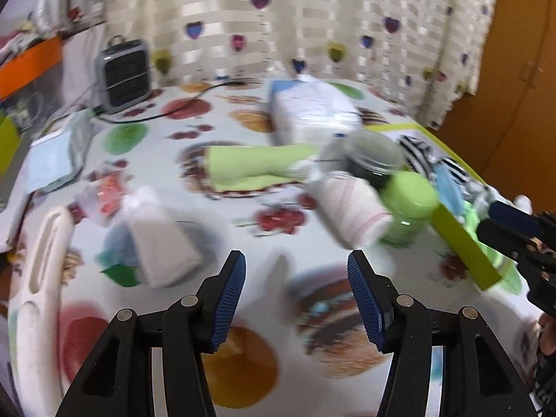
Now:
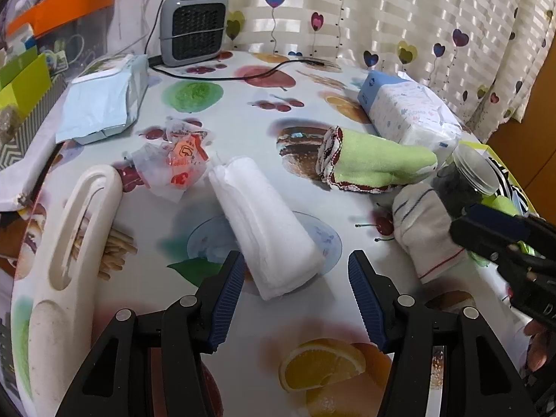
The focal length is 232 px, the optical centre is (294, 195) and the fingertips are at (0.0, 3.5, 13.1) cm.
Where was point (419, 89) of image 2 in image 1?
[312, 87]
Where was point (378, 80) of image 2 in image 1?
[277, 88]
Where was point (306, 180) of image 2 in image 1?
[199, 194]
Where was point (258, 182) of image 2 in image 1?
[151, 203]
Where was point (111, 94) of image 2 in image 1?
[59, 151]
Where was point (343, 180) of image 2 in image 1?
[224, 189]
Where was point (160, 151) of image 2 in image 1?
[94, 190]
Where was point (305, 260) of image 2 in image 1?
[178, 256]
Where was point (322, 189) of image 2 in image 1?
[210, 200]
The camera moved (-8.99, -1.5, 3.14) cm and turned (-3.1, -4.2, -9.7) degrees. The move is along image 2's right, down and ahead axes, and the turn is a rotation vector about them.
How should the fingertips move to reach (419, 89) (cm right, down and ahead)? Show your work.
In image 1: (312, 87)
Lens distortion: too large to triangulate
Depth by eye ~ 24.3 cm
Right of the camera ~ 16.0 cm
Down from the camera ~ -13.6 cm
Offset = (right, down, depth) - fingertips = (16.0, -13.6, 24.3) - (0.0, 3.5, 13.1) = (16.0, -17.1, 11.2) cm
If I closed now, would that point be between the fingertips? no
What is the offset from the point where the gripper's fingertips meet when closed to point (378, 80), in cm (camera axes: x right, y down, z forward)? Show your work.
In image 1: (277, 88)
Lens distortion: too large to triangulate
Depth by eye ~ 27.0 cm
Right of the camera ~ 11.2 cm
Down from the camera ~ -15.5 cm
Offset = (right, down, depth) - fingertips = (11.2, -15.5, 27.0) - (0.0, 3.5, 13.1) = (11.2, -19.0, 13.9) cm
If I closed now, would that point be between the fingertips? no
